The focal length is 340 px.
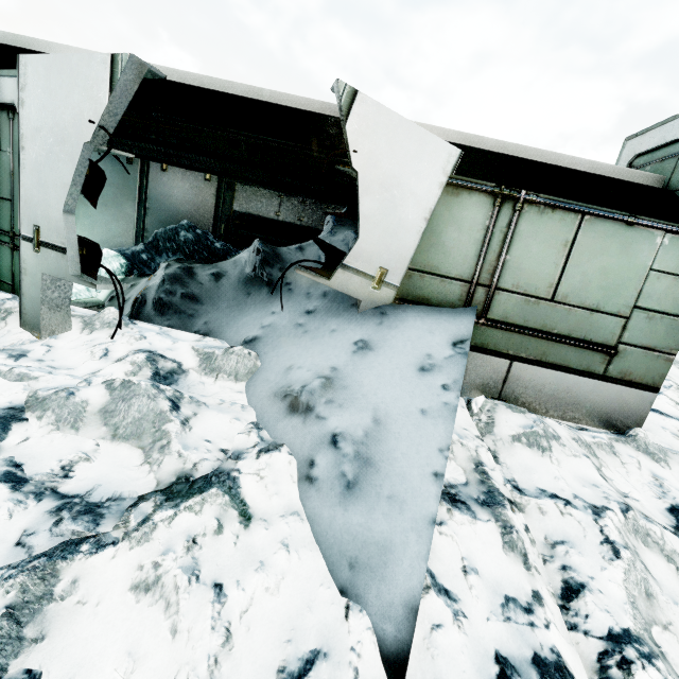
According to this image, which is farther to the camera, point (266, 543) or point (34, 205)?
point (34, 205)

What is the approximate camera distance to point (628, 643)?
1.83 metres

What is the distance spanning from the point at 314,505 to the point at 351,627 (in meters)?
0.71

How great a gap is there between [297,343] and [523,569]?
2.81 meters

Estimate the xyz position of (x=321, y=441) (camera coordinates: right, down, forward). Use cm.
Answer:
(-14, 79, 263)

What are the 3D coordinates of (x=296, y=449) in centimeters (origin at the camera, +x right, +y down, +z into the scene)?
(-34, 87, 268)

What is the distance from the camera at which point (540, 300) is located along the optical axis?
396 cm

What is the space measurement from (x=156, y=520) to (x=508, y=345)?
12.8 ft

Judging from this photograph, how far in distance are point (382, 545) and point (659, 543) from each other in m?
2.33

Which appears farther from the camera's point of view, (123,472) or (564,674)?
(123,472)

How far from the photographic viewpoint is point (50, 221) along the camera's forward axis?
10.5ft

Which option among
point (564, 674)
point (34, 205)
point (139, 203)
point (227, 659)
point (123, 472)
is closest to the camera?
point (227, 659)

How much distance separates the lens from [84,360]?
3.28 meters

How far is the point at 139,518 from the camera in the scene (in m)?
1.90

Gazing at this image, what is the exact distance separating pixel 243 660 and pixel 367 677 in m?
0.56

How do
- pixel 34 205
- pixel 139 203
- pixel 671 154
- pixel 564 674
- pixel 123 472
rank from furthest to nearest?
pixel 139 203 > pixel 671 154 > pixel 34 205 > pixel 123 472 > pixel 564 674

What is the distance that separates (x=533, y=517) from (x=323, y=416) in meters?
1.84

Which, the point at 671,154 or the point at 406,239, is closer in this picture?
the point at 406,239

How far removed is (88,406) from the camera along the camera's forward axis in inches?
103

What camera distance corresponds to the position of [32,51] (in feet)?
15.3

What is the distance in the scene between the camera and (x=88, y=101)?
9.13 feet

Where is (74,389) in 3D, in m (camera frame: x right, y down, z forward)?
(-2.09, 0.40, 2.68)

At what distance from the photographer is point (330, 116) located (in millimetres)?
4629
